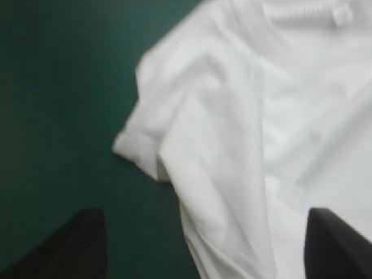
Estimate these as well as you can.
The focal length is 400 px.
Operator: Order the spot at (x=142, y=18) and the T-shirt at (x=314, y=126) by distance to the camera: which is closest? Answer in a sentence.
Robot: Looking at the spot at (x=142, y=18) and the T-shirt at (x=314, y=126), what sits nearer the lens is the T-shirt at (x=314, y=126).
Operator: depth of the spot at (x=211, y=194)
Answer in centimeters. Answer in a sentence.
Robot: The camera is separated from the spot at (x=211, y=194) by 31.1 cm.
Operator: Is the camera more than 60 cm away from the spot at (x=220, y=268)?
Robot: no
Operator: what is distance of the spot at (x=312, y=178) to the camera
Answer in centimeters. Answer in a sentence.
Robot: In this image, the depth of the spot at (x=312, y=178) is roughly 34.0 cm.
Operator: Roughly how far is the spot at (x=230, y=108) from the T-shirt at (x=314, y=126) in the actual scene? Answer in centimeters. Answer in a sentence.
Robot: The actual distance between the spot at (x=230, y=108) and the T-shirt at (x=314, y=126) is close to 8.1 cm.
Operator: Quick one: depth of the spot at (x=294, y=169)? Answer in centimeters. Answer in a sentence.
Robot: The spot at (x=294, y=169) appears at a camera distance of 34.0 cm.
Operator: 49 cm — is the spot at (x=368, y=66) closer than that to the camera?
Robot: yes
